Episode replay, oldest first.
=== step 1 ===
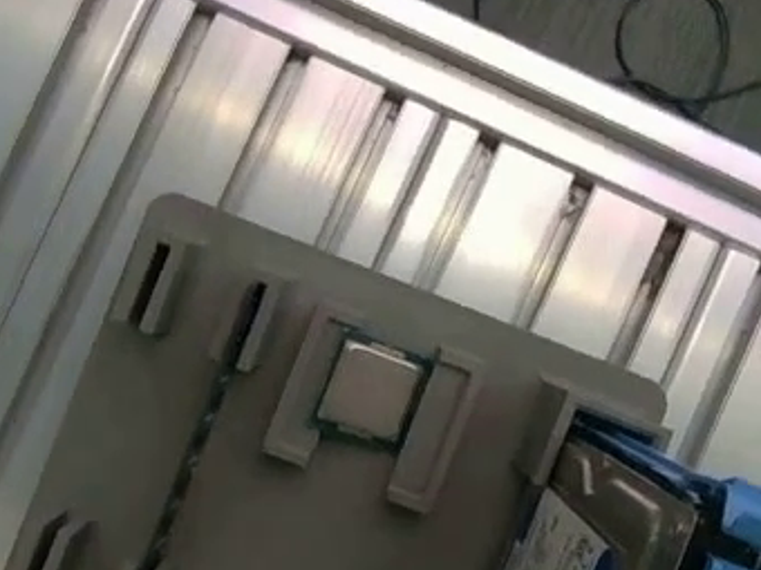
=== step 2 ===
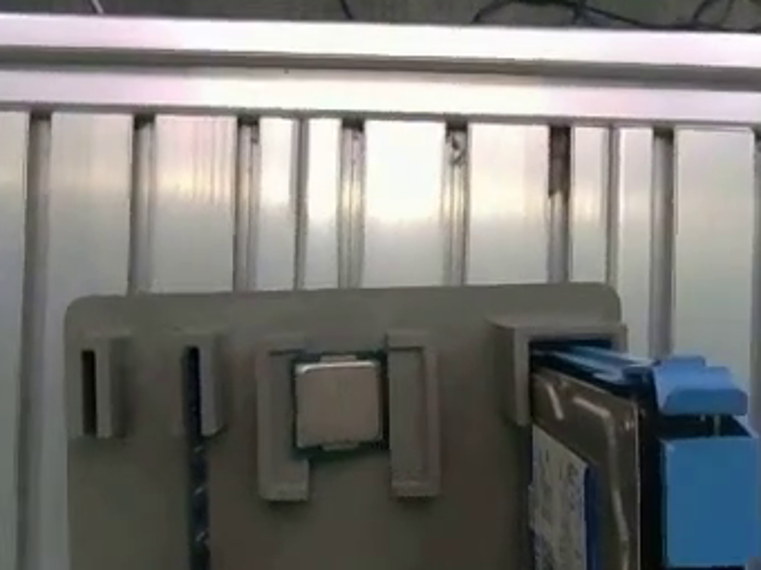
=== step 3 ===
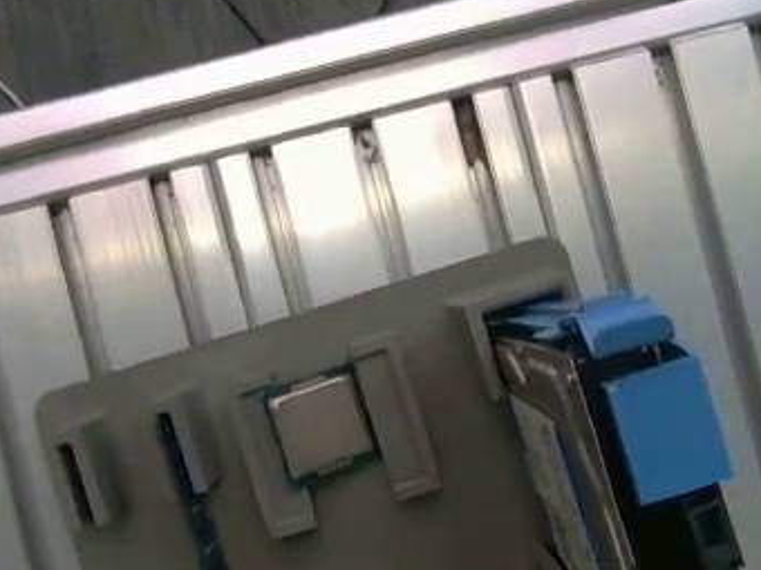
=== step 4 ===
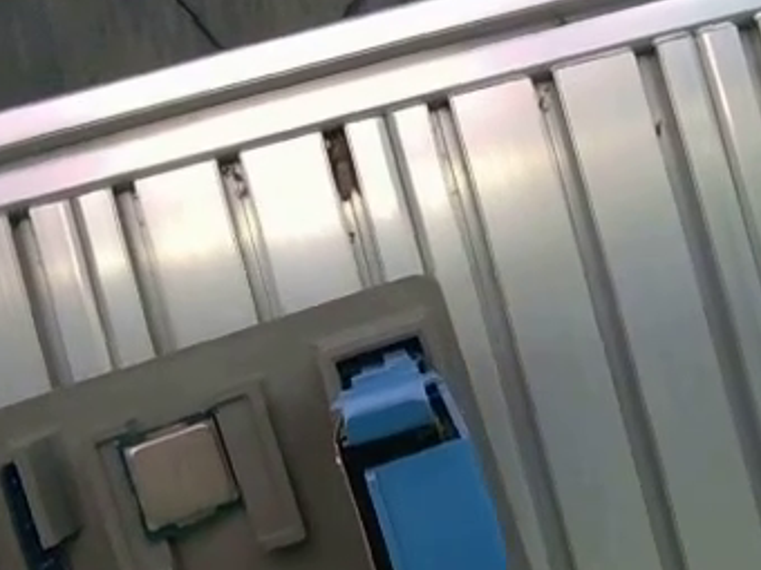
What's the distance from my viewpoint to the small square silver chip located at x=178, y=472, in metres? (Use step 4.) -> The small square silver chip located at x=178, y=472 lies at roughly 0.306 m from the camera.
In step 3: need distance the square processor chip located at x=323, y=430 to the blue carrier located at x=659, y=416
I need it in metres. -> The Euclidean distance from the square processor chip located at x=323, y=430 to the blue carrier located at x=659, y=416 measures 0.163 m.
